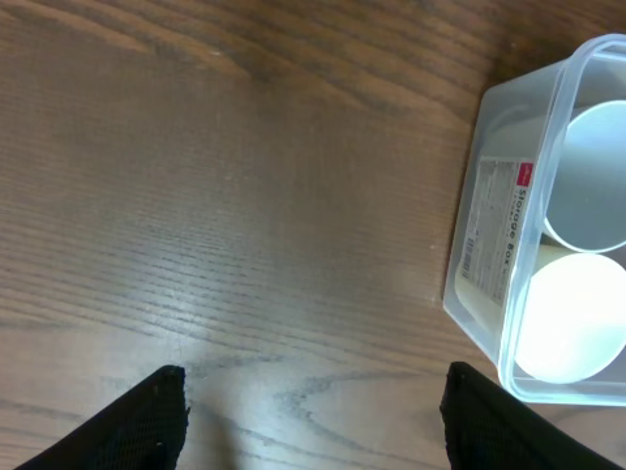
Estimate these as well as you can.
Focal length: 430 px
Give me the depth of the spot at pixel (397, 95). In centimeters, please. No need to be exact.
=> 28
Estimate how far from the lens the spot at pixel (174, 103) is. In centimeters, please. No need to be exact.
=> 26
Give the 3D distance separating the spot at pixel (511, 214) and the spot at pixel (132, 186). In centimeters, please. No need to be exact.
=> 22
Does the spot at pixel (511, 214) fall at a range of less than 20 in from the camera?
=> Yep.
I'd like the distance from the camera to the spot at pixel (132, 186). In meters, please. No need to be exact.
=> 0.27
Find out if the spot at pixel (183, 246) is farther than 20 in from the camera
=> Nope.
